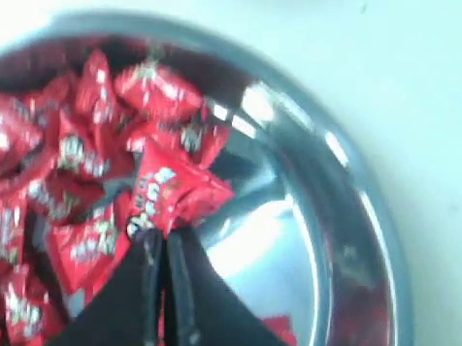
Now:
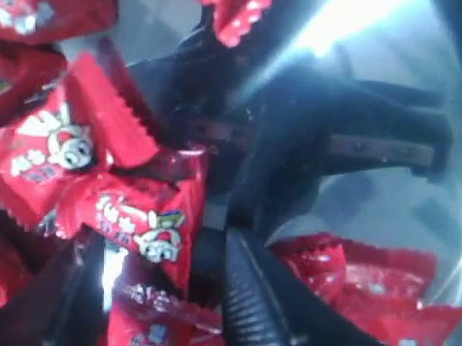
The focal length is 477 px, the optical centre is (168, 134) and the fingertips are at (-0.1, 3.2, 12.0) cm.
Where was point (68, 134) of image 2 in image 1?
[111, 230]
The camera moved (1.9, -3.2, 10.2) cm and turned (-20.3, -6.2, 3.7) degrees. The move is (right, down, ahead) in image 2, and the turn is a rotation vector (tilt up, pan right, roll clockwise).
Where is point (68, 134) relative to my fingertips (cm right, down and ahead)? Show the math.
In image 1: (111, 230)
Lens distortion: small
Corrected for the turn = (111, 230) rotated by (20.3, 6.2, -3.7) degrees = (164, 61)
Shift in x = 164 - 68 = 96 px
Pixels from centre = 164 - 168 = -4 px
Depth = (focal length * move right - pixels from centre * move ahead) / shift = (477 * 1.9 - (-4) * 10.2) / 96 = (906.3 - (-40.8)) / 96 = 947.1 / 96 = 9.9 cm
Right of the camera = (x - centre x) * depth / focal length = (68 - 168) * 9.9 / 477 = -2.1 cm
Down from the camera = (y - centre y) * depth / focal length = (134 - 134) * 9.9 / 477 = 0.0 cm
Offset = (right, down, depth) - fingertips = (-2.1, 0.0, 9.9) - (-0.1, 3.2, 12.0) = (-2.0, -3.2, -2.1) cm
Between the fingers? no
